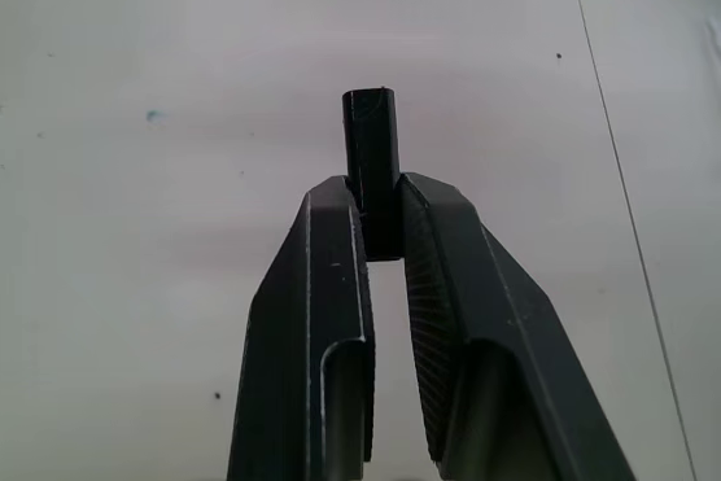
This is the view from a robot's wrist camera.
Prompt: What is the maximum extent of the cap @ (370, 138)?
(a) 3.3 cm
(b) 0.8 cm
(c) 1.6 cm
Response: a

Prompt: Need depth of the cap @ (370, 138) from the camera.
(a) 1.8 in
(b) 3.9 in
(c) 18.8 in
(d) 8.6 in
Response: b

